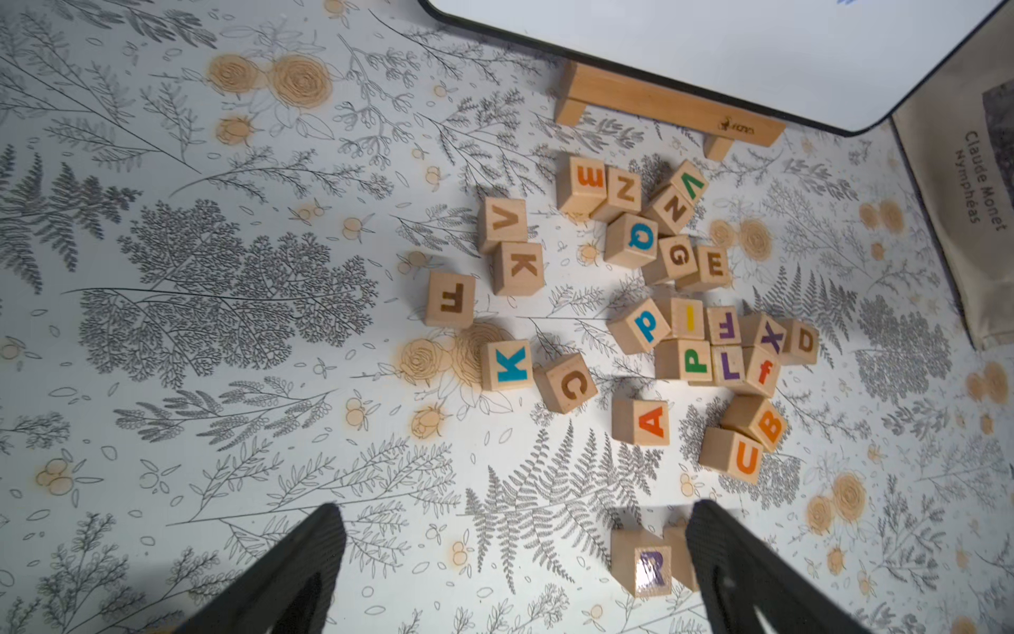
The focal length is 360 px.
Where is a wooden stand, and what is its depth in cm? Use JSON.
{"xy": [589, 84], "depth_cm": 25.4}
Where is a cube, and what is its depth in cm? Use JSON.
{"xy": [631, 232], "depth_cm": 27.4}
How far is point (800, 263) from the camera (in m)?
0.360
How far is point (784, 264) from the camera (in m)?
0.353
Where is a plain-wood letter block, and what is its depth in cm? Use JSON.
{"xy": [452, 289], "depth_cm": 22.8}
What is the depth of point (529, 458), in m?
0.255
